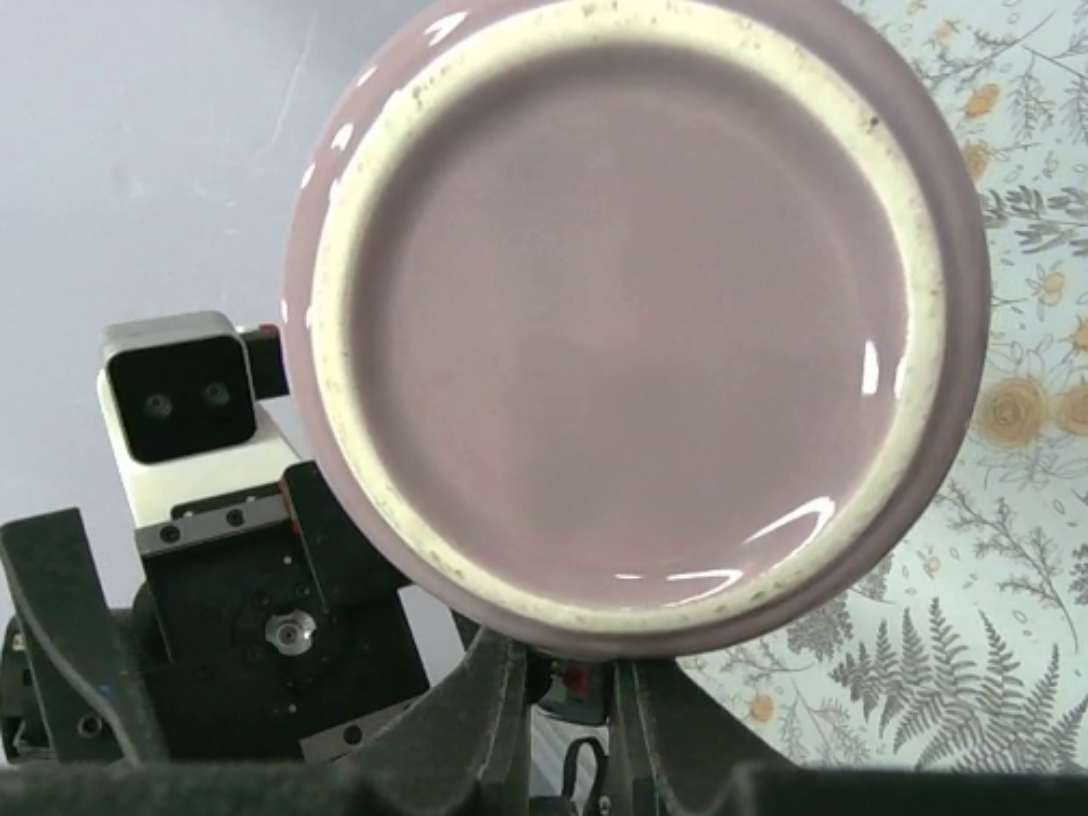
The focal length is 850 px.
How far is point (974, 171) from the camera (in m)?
0.499
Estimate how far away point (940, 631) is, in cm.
47.3
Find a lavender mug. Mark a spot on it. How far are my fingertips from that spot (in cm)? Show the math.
Where the fingertips would meet: pixel (577, 615), depth ≈ 14.9 cm
Lavender mug: pixel (635, 286), depth ≈ 9.0 cm
Forward = object depth - fingertip depth = 9.0 - 14.9 = -5.9 cm
Right of the fingertips ≈ 0.7 cm
Down from the fingertips ≈ -4.3 cm
Total distance = √(forward² + right² + down²) = √((-5.9)² + 0.7² + (-4.3)²) = 7.3 cm
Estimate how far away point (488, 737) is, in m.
0.085
